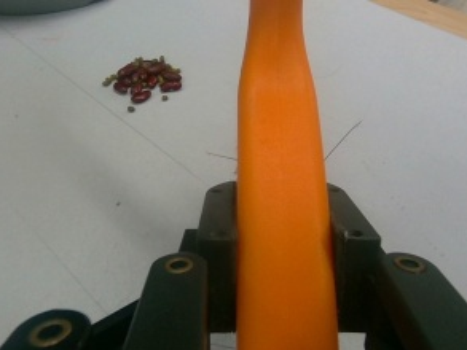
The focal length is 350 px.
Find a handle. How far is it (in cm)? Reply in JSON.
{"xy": [286, 198], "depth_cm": 8.5}
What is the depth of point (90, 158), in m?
0.234
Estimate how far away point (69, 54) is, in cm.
30.1
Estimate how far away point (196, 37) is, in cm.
32.4
